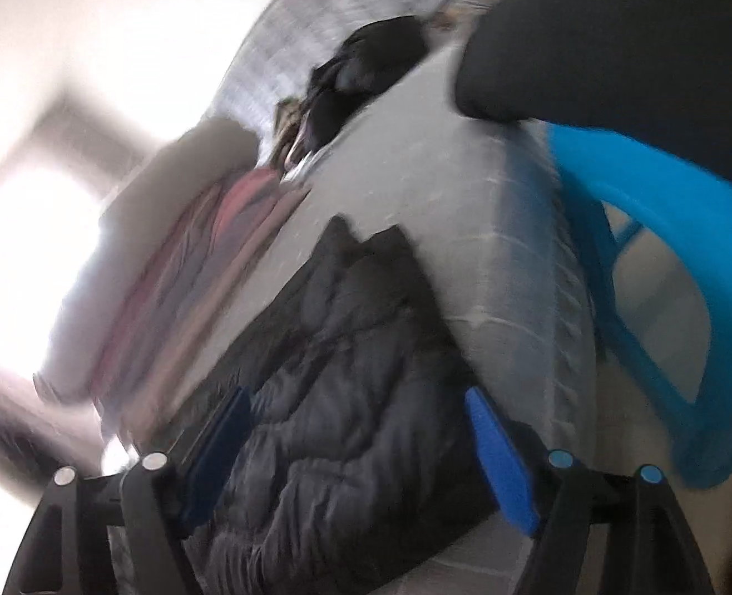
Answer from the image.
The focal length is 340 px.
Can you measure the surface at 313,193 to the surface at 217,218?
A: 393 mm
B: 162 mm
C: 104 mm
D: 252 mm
D
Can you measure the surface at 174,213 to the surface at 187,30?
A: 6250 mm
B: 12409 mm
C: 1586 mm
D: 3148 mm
C
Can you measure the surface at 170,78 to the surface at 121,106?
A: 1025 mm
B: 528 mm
B
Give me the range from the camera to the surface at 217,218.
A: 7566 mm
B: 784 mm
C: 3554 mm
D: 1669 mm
B
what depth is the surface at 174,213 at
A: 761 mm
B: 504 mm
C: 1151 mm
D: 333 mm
A
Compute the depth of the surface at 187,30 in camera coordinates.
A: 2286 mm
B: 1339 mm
B
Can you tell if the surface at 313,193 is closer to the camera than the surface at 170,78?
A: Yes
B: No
A
